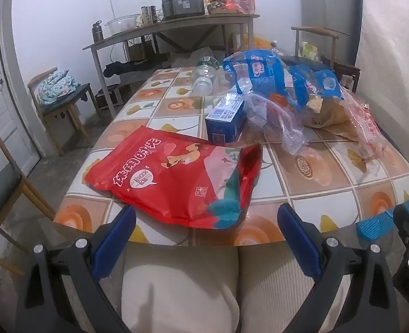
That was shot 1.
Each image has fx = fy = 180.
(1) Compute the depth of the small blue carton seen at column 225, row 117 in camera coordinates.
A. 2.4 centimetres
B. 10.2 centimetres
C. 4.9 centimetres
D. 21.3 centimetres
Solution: D.
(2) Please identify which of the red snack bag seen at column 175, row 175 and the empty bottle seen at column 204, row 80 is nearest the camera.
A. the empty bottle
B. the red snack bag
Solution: B.
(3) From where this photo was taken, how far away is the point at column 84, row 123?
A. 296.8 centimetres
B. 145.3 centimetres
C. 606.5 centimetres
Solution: B.
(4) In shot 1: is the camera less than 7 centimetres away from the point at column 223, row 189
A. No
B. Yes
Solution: A.
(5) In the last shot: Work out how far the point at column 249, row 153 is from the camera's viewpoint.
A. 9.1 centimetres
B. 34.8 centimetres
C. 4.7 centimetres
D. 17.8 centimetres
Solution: D.
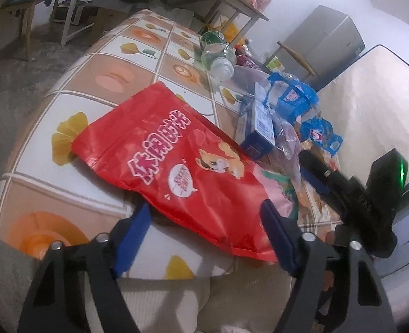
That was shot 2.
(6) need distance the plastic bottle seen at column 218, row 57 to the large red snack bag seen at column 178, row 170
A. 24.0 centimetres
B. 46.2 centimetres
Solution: A.
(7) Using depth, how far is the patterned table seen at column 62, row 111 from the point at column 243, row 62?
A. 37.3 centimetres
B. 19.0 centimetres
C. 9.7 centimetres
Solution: A.
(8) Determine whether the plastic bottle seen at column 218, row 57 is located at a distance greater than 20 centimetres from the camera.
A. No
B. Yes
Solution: B.
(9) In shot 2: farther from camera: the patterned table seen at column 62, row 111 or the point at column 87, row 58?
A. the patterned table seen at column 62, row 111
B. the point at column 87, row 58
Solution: B.
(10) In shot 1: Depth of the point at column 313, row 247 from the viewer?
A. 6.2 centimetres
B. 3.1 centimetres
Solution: A.
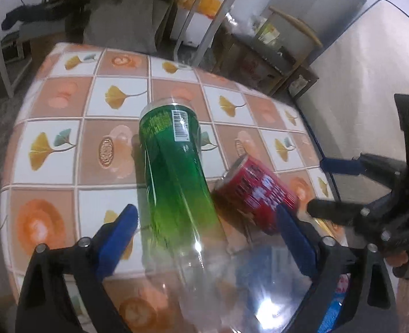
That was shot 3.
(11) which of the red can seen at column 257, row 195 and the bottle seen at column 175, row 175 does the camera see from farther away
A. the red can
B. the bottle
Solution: A.
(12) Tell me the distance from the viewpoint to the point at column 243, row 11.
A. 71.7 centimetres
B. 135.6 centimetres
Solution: B.
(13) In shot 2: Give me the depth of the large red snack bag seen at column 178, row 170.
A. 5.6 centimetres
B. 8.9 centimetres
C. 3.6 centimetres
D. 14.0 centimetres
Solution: D.
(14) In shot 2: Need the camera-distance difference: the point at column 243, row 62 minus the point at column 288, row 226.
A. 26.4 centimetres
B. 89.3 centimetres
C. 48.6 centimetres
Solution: A.
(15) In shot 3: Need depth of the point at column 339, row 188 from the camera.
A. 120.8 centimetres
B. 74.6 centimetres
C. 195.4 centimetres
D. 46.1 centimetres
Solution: A.
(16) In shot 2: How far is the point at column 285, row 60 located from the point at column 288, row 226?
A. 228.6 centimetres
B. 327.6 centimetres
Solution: A.
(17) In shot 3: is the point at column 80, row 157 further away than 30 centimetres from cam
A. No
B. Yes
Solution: A.
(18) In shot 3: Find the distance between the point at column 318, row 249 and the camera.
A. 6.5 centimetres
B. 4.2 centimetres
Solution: A.
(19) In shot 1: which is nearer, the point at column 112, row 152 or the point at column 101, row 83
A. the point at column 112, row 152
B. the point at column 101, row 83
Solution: A.
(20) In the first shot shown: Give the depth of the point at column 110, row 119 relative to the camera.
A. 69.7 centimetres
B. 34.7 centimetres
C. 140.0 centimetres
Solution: C.
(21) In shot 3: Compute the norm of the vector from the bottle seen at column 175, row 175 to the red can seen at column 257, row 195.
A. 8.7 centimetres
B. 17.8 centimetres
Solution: A.
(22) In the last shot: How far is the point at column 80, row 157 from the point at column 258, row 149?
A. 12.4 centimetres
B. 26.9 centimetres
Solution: B.
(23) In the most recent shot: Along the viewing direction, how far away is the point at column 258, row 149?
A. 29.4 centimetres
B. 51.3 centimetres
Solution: A.
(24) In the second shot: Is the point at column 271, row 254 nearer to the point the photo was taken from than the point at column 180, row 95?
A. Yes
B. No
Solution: A.
